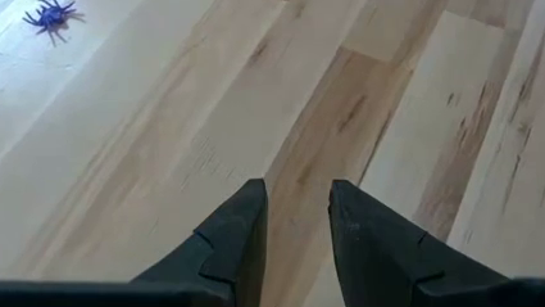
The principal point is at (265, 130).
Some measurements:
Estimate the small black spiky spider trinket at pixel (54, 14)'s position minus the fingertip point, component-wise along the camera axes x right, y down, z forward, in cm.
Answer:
-15.1, -9.6, 16.8
